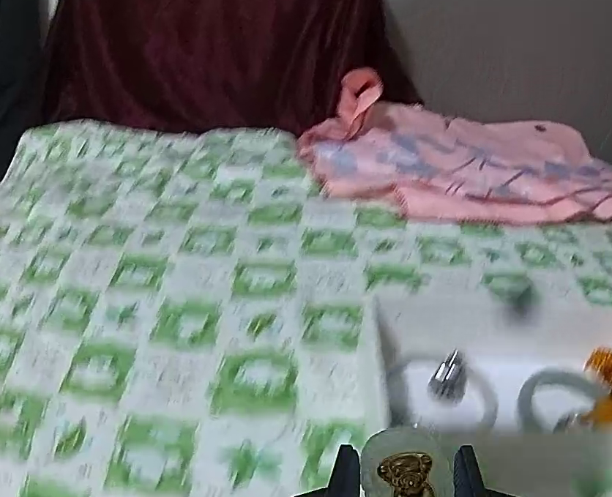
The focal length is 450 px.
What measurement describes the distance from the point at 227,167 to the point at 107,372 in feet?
0.933

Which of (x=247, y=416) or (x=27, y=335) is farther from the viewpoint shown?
(x=27, y=335)

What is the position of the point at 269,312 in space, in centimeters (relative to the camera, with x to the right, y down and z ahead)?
(-2.4, 3.9, 28.3)

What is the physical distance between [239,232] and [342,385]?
0.175m

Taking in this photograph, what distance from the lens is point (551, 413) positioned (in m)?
0.216

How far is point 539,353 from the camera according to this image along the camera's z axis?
0.823ft

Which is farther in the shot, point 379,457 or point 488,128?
point 488,128

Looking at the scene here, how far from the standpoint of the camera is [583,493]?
17.0 cm

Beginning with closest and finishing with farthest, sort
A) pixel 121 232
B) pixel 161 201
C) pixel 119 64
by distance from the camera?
pixel 121 232 < pixel 161 201 < pixel 119 64

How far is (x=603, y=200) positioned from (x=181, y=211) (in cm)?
47.0

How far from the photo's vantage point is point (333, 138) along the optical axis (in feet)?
1.727

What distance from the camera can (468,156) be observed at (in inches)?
20.24

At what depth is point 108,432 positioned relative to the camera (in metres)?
0.200

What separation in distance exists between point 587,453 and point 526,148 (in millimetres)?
600

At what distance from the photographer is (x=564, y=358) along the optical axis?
0.252m

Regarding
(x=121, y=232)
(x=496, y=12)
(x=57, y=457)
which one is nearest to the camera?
(x=57, y=457)

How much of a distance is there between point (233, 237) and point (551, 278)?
26.6 centimetres

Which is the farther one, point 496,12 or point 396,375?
point 496,12

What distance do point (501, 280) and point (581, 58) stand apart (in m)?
0.642

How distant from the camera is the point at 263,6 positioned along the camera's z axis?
1.680ft

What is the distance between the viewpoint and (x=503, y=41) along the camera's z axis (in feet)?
2.298

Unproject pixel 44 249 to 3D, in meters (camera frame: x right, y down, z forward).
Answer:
(-0.229, -0.012, 0.346)

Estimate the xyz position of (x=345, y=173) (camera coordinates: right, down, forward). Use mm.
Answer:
(38, -76, 448)
